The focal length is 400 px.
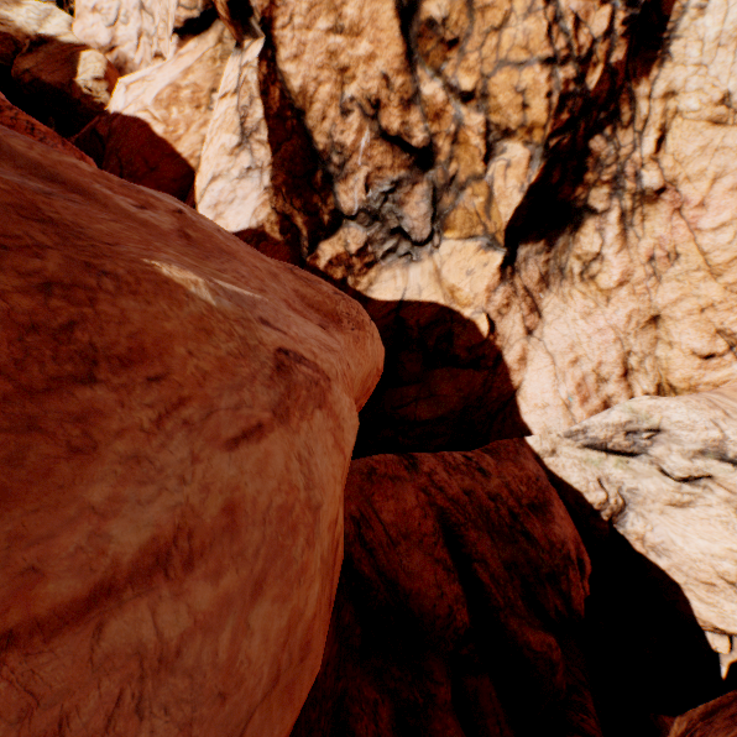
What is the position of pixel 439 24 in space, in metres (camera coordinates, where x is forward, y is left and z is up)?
(12.45, -2.28, 11.05)

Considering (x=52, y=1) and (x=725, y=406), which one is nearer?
(x=725, y=406)

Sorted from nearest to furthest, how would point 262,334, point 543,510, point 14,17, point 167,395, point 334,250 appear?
point 167,395
point 262,334
point 543,510
point 334,250
point 14,17

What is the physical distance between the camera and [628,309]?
14.1 metres

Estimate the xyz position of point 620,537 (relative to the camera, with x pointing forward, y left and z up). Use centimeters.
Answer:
(1218, -773, -517)

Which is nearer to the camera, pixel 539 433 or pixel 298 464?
pixel 298 464

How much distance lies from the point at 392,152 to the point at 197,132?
30.4ft

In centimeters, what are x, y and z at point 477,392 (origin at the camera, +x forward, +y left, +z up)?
(1380, -382, -83)

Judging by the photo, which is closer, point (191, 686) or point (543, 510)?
point (191, 686)

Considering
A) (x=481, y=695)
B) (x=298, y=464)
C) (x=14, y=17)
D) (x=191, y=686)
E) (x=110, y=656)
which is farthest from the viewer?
(x=14, y=17)

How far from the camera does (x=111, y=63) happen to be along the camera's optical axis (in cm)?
3004

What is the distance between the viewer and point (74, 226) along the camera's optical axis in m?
2.70

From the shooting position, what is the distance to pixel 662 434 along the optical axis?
11453mm

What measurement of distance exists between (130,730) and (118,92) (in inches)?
997

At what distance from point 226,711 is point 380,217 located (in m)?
17.6

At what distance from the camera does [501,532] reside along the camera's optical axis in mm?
9354

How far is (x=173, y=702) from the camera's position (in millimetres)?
1633

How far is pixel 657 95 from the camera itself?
12973mm

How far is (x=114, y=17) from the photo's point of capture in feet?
98.3

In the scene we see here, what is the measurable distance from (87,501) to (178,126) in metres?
21.1

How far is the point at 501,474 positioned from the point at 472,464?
0.75 m

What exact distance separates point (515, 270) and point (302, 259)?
8.30 meters

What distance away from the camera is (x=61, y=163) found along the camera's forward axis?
3.93 meters
